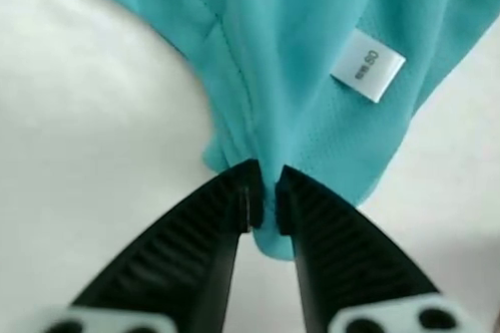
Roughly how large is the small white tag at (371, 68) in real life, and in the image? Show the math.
Physical size ≈ 1.8 cm
Edge pixels: (343, 51), (391, 80)
Size in pixels = √((391 − 343)² + (80 − 51)²) = 56 px
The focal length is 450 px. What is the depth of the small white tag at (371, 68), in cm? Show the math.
Depth = focal length × physical size / size in pixels = 450 × 1.8 / 56 = 14.5 cm
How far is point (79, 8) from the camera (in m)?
0.139
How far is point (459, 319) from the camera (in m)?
0.074
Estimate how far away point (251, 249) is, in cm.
18.3
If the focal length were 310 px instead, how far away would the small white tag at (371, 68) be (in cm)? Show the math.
Depth = focal length × physical size / size in pixels = 310 × 1.8 / 56 = 10.0 cm
